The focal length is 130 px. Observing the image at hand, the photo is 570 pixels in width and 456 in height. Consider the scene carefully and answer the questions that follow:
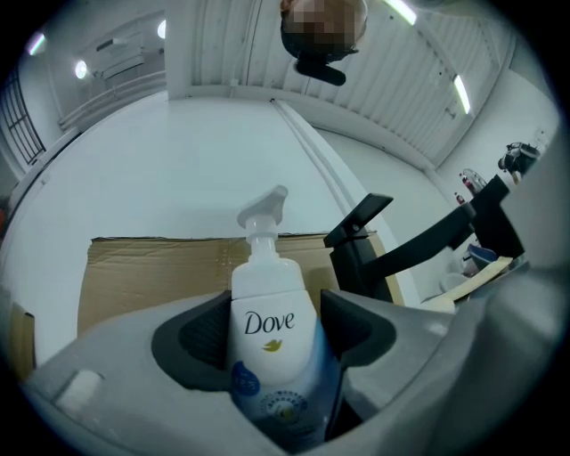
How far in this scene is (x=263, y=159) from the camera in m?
0.407

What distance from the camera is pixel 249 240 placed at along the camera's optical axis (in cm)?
9.2

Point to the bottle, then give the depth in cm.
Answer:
(269, 332), 5.7 cm

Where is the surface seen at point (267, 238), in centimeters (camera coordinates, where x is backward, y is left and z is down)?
(-9.1, 1.1, 0.7)

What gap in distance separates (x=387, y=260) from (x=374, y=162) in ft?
5.465

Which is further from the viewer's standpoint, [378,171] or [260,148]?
[378,171]

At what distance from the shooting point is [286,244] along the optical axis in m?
0.213

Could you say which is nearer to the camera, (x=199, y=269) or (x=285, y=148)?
(x=199, y=269)

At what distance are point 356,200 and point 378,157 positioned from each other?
1754 mm

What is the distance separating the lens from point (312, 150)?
514 mm

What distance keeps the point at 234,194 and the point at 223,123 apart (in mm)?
560

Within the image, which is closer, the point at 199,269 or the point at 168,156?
the point at 199,269

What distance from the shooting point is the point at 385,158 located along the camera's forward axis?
5.059 ft

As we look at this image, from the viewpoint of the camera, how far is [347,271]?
13.6cm

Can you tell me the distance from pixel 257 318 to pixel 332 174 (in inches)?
18.01

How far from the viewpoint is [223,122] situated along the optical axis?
56.2 cm

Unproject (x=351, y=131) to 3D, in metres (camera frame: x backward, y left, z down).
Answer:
(-1.528, -0.952, -1.348)

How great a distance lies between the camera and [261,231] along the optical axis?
0.090 m
